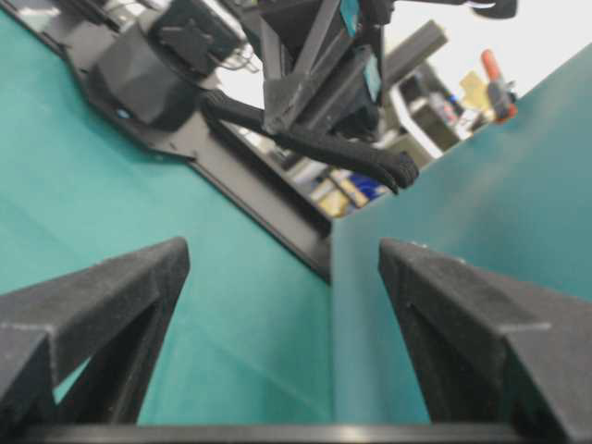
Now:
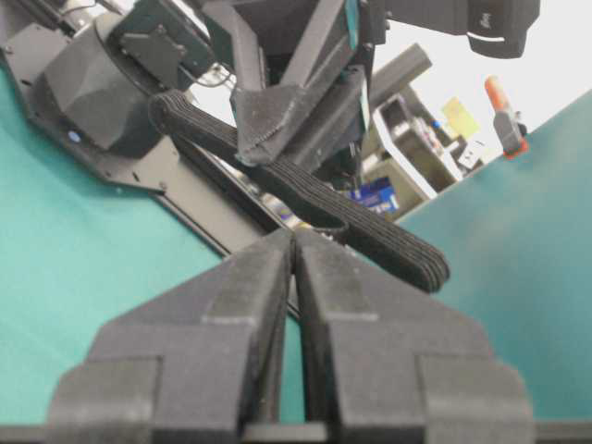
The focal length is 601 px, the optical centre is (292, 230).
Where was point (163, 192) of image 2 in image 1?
[195, 159]
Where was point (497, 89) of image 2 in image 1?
[491, 61]
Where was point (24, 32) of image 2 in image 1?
[79, 29]
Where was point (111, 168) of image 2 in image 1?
[153, 139]
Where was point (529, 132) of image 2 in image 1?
[519, 99]
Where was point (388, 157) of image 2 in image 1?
[406, 132]
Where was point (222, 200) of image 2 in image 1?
[246, 167]
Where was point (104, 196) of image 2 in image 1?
[148, 162]
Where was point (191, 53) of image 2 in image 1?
[216, 41]
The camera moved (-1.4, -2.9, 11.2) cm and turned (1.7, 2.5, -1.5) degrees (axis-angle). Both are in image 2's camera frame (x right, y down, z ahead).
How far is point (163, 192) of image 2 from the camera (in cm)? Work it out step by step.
Same point in image 1: (195, 159)
Lens distortion: small
Without the rotation = (195, 159) rotated by (-1.7, -2.5, 1.5) degrees = (170, 174)
Shift in y = 174 - 192 = -18 px
Pixels from centre = 174 - 230 = -56 px
Depth = (focal length × move down - pixels from centre × move ahead) / shift = (601 × (-2.9) - (-56) × 11.2) / (-18) = (-1742.9 - (-627.2)) / (-18) = -1115.7 / (-18) = 62.0 cm
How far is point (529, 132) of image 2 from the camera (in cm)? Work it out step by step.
Same point in image 1: (519, 99)
Lens distortion: small
Without the rotation = (519, 99) rotated by (-1.7, -2.5, 1.5) degrees = (491, 125)
Shift in x = 491 - 529 = -38 px
Pixels from centre = 491 - 292 = 199 px
Depth = (focal length × move right - pixels from centre × move ahead) / shift = (601 × (-1.4) - 199 × 11.2) / (-38) = (-841.4 - 2228.8) / (-38) = -3070.2 / (-38) = 80.8 cm
